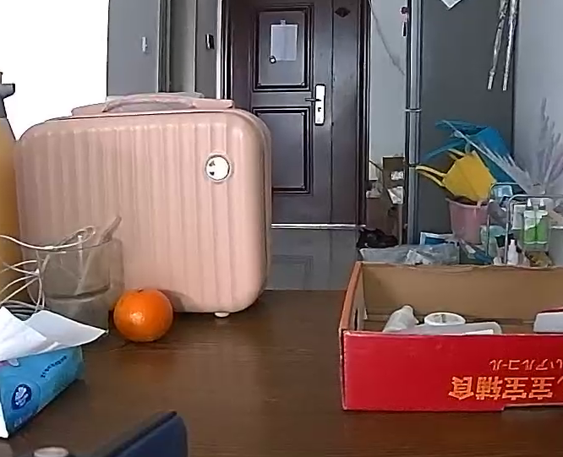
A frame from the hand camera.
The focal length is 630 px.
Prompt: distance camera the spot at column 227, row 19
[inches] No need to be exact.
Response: 193 in

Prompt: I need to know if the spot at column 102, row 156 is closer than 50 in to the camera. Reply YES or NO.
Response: YES

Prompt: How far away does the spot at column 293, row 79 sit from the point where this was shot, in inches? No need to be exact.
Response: 194 in

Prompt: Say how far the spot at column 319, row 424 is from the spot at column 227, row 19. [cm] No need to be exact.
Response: 480 cm

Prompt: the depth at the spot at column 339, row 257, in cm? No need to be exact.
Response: 417 cm

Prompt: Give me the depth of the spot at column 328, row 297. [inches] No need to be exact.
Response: 31 in

